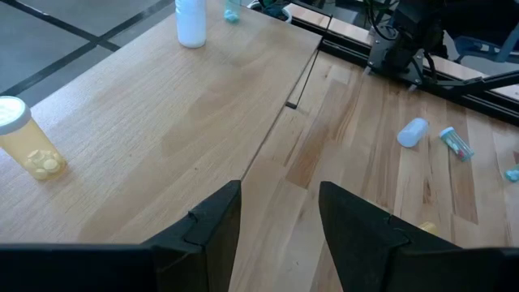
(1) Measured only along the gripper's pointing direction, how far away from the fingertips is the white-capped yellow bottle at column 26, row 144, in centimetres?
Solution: 6.0 cm ahead.
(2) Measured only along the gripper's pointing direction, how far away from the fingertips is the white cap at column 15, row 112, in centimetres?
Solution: 5.4 cm ahead.
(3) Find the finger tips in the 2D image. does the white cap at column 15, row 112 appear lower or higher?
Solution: The white cap at column 15, row 112 is higher in the 2D image.
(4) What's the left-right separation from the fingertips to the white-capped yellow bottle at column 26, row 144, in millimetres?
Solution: 161 mm to the left, roughly.
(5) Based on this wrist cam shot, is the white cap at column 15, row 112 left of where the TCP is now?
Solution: yes
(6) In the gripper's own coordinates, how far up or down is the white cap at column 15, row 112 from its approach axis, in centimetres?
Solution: It's 2.3 cm up in the gripper's frame.
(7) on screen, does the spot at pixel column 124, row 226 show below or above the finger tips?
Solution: The spot at pixel column 124, row 226 appears below the finger tips in the shot.
